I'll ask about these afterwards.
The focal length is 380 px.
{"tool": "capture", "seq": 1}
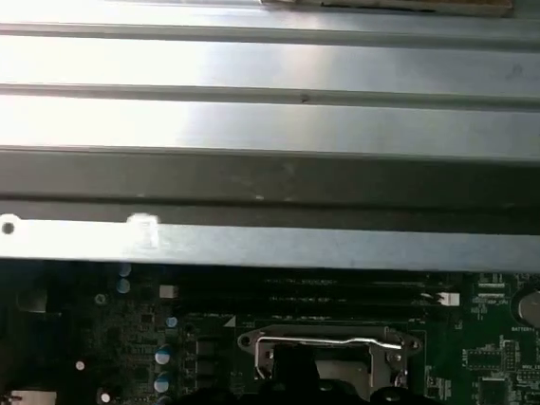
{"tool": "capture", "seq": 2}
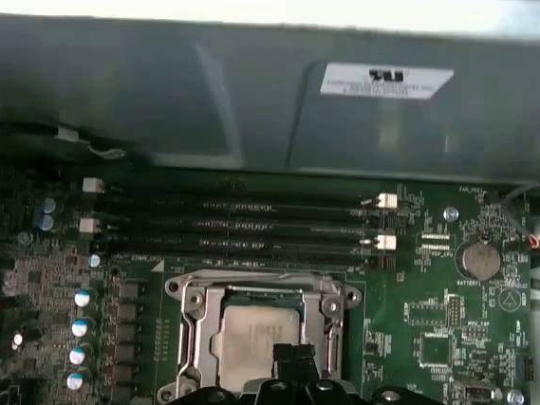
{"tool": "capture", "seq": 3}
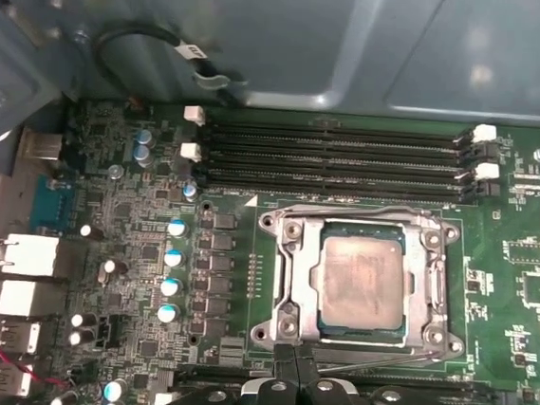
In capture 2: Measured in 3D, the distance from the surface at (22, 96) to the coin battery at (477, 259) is 21.2 centimeters.
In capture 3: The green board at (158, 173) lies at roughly 19.8 centimeters from the camera.
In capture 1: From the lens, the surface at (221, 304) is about 20.8 centimeters away.
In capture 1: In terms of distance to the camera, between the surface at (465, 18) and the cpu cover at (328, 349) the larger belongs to the surface at (465, 18).
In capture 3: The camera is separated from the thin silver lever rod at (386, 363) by 17.5 centimeters.
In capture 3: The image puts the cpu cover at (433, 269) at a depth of 18.3 centimeters.
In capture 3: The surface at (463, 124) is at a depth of 20.6 centimeters.
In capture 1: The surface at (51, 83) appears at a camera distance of 24.4 centimeters.
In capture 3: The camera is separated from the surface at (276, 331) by 17.4 centimeters.
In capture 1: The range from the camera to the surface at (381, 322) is 20.7 centimeters.
